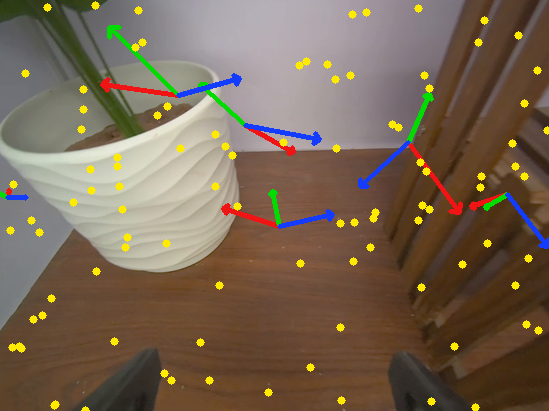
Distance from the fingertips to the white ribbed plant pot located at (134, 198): 18 centimeters.
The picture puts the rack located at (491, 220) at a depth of 16 centimeters.
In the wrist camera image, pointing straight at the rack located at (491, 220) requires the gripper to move up.
